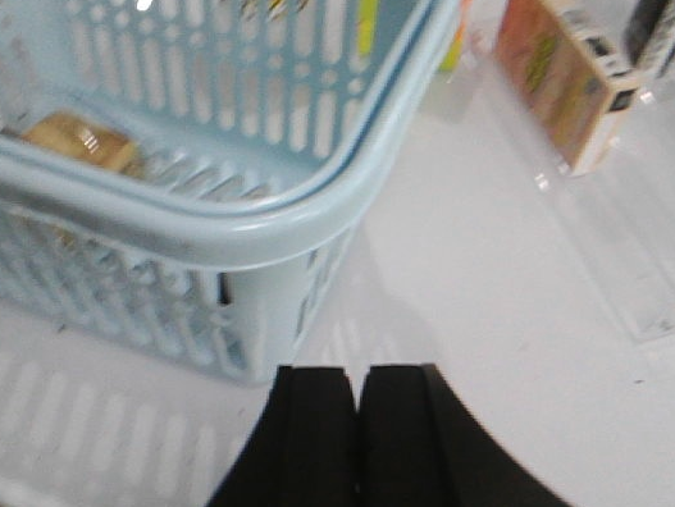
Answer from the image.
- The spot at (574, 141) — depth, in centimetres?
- Looks like 46.7 centimetres.
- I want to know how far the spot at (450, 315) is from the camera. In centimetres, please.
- It's about 40.9 centimetres away.
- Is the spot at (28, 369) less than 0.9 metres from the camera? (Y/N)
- Y
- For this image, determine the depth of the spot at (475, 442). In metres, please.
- About 0.088 metres.
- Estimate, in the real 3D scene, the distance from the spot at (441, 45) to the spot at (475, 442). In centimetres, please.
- Just about 23.7 centimetres.
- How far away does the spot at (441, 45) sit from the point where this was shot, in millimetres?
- Approximately 289 millimetres.
